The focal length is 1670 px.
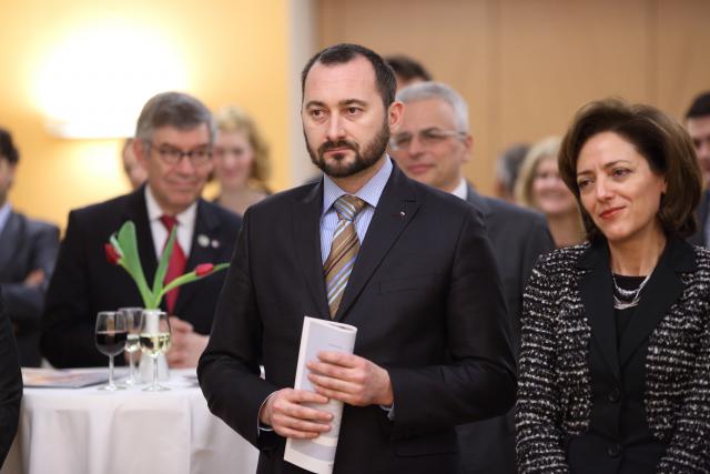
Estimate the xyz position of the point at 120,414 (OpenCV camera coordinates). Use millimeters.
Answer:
(-715, 541, 5098)

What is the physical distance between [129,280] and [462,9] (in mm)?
6596

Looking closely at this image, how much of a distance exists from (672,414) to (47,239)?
462 cm

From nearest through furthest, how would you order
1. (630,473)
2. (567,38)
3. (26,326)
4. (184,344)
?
(630,473)
(184,344)
(26,326)
(567,38)

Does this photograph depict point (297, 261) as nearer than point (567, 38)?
Yes

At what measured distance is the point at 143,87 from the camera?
11399 mm

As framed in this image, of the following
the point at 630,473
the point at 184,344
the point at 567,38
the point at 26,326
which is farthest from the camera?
the point at 567,38

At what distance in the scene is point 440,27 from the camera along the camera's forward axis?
12.3 meters

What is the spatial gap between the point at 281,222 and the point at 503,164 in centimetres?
674

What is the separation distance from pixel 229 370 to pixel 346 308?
1.24 ft

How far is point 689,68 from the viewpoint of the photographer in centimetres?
1229

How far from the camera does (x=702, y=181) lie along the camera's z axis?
4253 millimetres

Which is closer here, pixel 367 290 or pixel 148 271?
pixel 367 290

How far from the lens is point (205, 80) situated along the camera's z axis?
1119 centimetres

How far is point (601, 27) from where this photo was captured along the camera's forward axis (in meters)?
12.3

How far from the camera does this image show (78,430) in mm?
5143

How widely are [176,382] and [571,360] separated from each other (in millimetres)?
1801

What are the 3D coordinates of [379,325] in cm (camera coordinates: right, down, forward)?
(6, 20, 385)

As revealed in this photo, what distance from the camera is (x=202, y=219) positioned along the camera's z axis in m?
6.50

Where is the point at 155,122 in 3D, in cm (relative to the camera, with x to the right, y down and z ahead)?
(-77, -44, 646)

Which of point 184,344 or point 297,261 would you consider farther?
point 184,344

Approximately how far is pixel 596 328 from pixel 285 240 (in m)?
0.78

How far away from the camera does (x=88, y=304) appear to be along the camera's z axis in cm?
623
